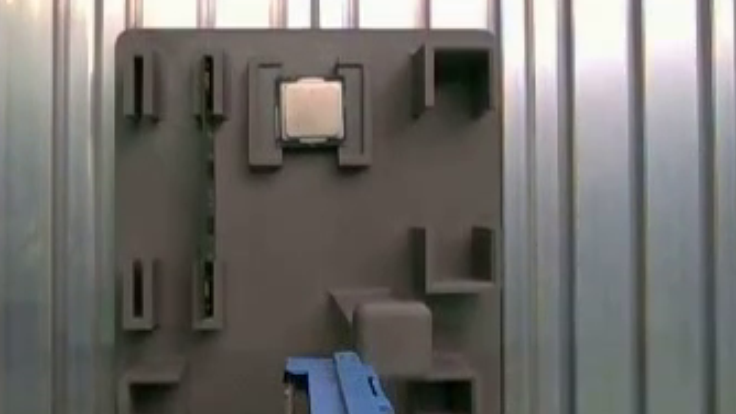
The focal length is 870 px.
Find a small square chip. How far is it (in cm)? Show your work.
Location: (309, 111)
Endpoints: (309, 77), (313, 145)
Span in the image = √((313 - 309)² + (145 - 77)²) = 68 px
Real span ≈ 3.6 cm
Distance from the camera = focal length · real span / span in the image = 870 · 3.6 / 68 = 46.1 cm
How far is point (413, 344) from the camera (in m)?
0.332
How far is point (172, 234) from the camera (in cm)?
46.5
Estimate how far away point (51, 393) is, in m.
0.468
